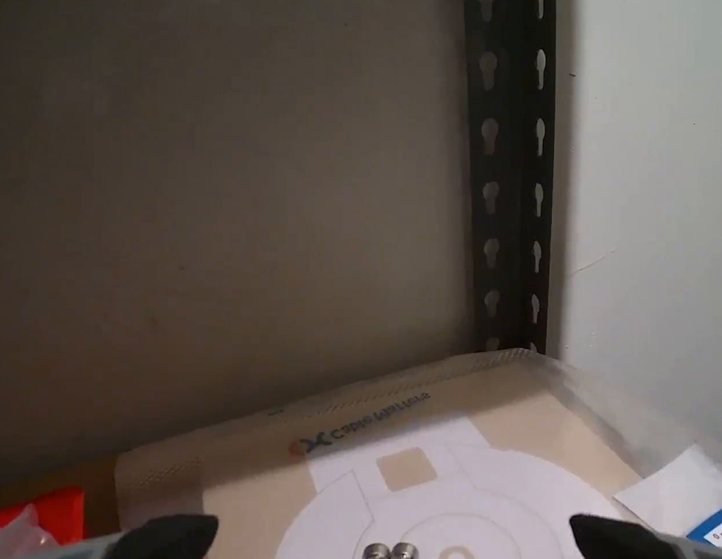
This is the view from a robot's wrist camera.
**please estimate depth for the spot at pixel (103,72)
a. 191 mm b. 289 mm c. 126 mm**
b

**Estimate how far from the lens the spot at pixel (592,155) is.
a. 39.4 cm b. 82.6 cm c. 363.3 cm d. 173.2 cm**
a

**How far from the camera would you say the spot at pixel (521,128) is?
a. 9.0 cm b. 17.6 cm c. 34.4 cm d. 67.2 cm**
c

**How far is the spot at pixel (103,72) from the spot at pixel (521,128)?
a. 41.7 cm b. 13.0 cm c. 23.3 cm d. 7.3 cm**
c

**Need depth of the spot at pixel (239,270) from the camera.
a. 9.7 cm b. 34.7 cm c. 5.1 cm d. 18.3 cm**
b

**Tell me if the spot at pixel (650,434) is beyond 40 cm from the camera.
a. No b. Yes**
a

